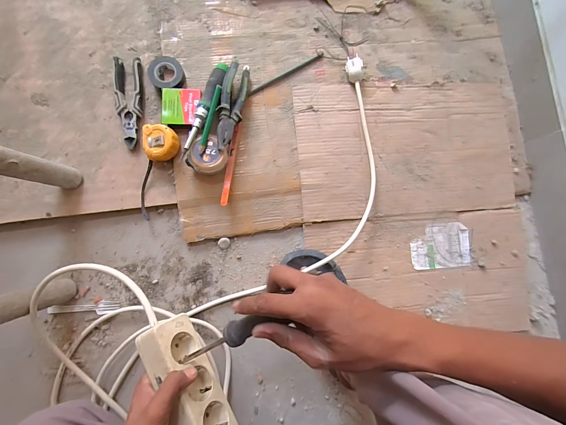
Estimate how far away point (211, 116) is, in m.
0.505
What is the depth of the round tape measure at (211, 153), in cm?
52.3
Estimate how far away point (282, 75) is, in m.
0.574
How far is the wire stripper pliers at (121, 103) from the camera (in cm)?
53.7
